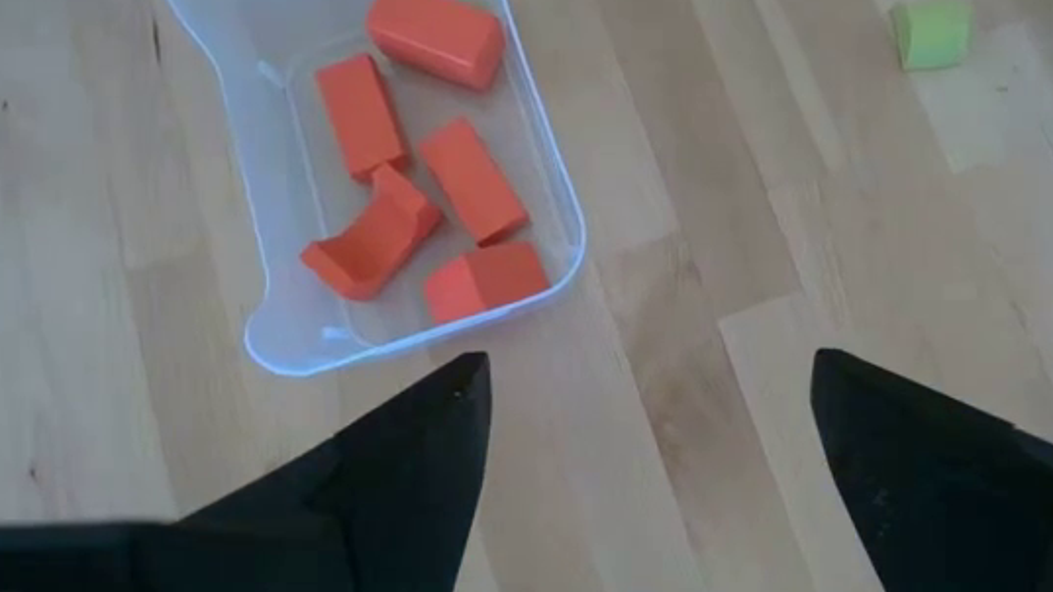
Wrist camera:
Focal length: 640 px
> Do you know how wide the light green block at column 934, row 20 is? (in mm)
Close to 39 millimeters.
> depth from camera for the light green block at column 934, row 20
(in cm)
The depth is 32.4 centimeters.
